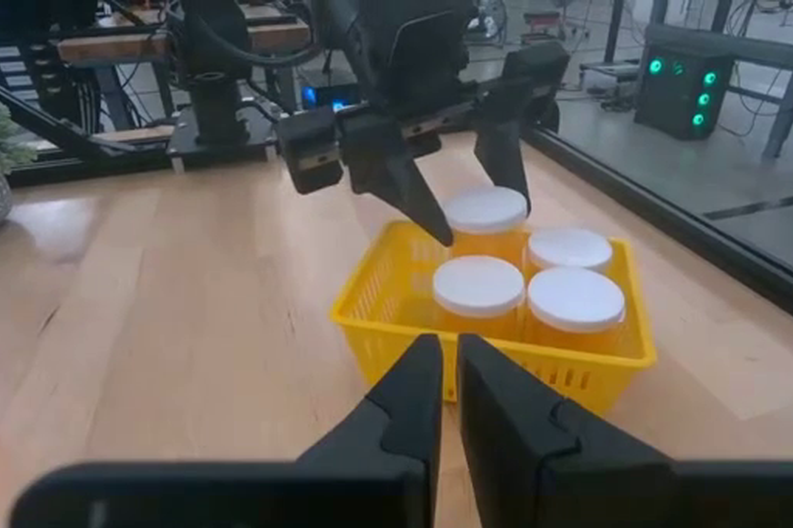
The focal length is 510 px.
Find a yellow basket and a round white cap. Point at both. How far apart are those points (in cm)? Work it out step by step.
Yellow basket: pixel (384, 308), depth ≈ 30.4 cm
Round white cap: pixel (488, 209), depth ≈ 27.3 cm
Gap across the image ≈ 8.0 cm
Depth gap = 30.4 − 27.3 = 3.1 cm
Straight-line distance = √(gap across the image² + depth gap²) = √(8.0² + 3.1²) = 8.6 cm
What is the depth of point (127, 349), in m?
0.32
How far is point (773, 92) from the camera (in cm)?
314.7
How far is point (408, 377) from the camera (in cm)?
8.1
